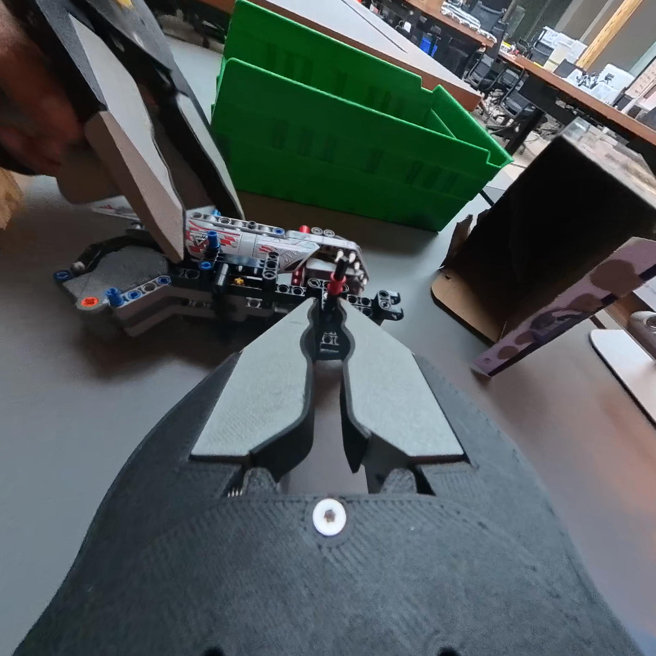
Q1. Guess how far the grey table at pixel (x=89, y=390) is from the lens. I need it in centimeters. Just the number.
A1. 14.4

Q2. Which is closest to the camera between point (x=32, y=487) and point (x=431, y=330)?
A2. point (x=32, y=487)

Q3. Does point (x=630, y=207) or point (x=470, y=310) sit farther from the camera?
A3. point (x=470, y=310)

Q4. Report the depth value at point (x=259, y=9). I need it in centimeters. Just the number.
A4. 30.0

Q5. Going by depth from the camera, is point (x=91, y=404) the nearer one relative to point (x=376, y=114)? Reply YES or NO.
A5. YES

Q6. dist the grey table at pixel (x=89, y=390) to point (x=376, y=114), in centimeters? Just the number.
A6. 27.8

